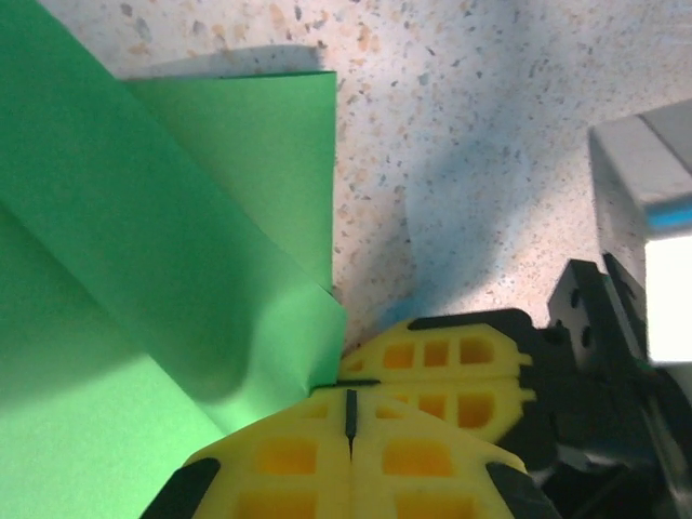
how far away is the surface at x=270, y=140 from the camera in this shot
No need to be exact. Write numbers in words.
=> Nine centimetres
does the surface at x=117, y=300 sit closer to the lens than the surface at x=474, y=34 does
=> Yes
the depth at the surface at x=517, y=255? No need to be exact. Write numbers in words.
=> Twenty-one centimetres
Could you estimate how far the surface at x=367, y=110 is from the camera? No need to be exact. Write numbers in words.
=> Eleven centimetres
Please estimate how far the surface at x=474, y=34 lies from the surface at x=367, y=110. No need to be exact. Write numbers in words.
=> Five centimetres
